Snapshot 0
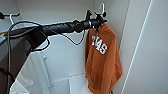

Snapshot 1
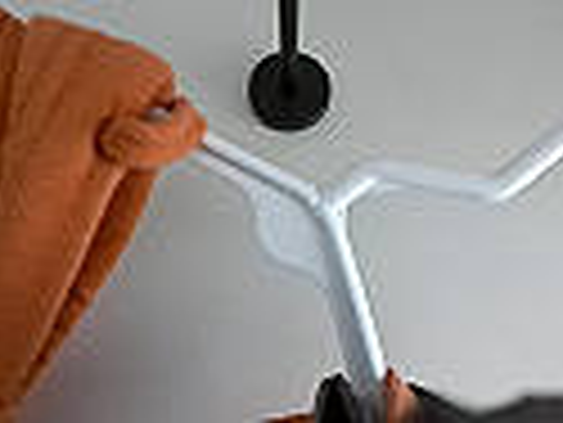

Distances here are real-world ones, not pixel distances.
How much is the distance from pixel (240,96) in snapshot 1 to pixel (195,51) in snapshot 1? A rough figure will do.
It comes to 4 centimeters.
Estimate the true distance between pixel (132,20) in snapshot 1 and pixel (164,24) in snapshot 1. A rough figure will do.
Just about 2 centimeters.
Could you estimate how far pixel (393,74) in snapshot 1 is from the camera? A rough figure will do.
Looks like 23 centimeters.
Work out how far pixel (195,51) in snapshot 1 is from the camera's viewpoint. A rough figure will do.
It's roughly 23 centimeters from the lens.
